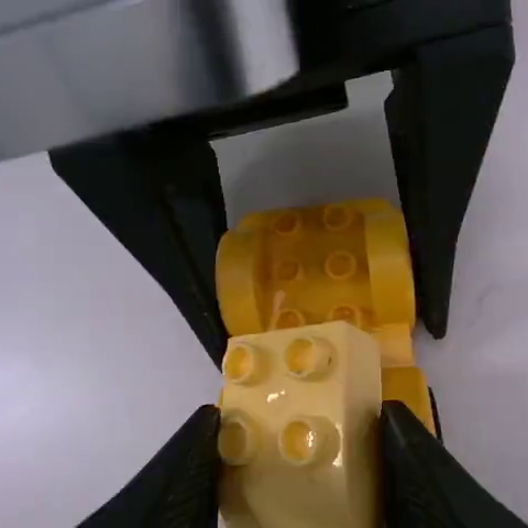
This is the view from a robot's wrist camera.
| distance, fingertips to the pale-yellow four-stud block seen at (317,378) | 1.3cm. |
